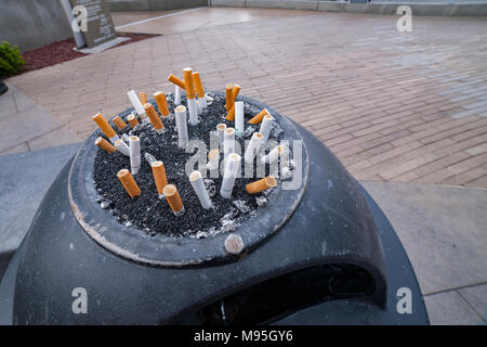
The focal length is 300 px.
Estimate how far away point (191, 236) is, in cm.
16.7
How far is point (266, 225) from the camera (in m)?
0.171
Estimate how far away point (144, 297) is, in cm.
15.7
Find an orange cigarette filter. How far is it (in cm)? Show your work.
Pixel: (233, 103)
Edge pixels: (229, 119), (237, 85)
Span in the image = sqrt((237 - 229)^2 + (119 - 85)^2) = 35 px
True span: about 3.0 cm
Distance = focal length * true span / span in the image = 300 * 3.0 / 35 = 25.7 cm
